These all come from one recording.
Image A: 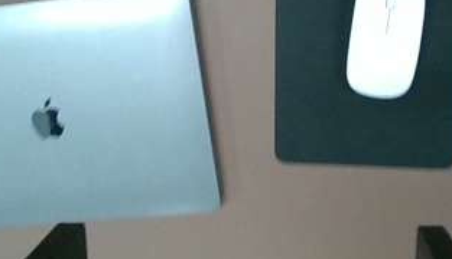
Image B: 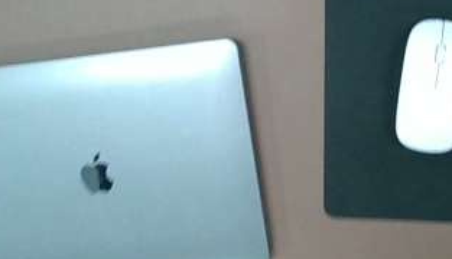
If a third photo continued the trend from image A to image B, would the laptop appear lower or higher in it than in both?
Lower
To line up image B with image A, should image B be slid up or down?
Up
